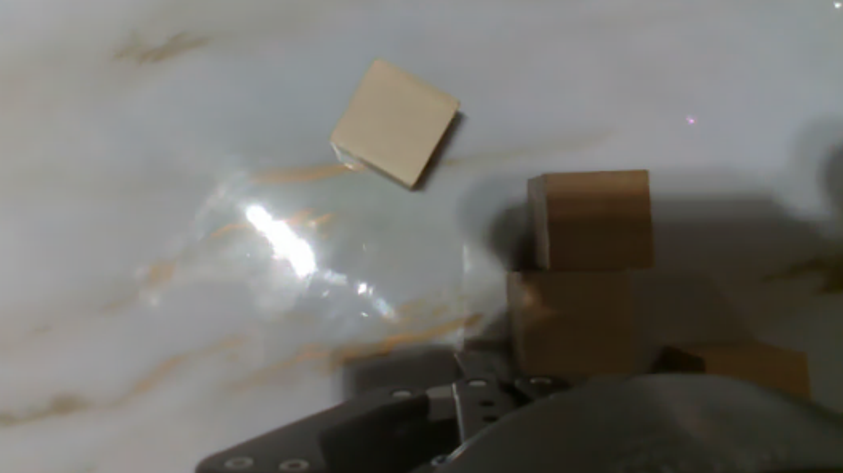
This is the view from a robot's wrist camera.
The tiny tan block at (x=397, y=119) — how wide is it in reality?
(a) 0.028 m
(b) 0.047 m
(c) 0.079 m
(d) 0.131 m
a
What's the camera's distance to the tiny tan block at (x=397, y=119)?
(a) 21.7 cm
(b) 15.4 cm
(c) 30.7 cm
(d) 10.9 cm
a
